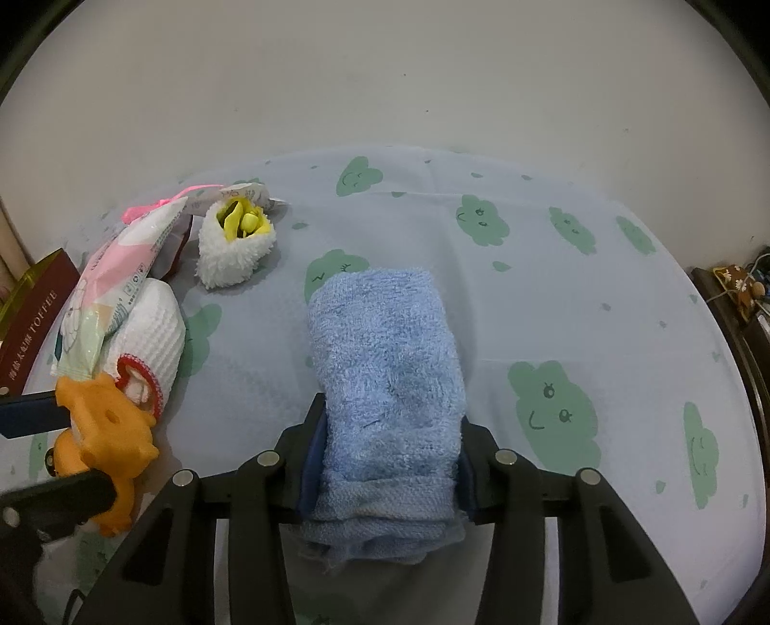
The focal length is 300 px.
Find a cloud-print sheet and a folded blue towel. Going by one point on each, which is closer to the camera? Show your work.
Cloud-print sheet: pixel (554, 289), depth ≈ 16.8 cm
Folded blue towel: pixel (385, 366), depth ≈ 10.2 cm
Depths: 10.2 < 16.8
Closer to the camera: folded blue towel
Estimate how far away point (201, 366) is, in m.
0.139
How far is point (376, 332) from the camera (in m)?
0.108
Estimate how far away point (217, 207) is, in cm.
16.0
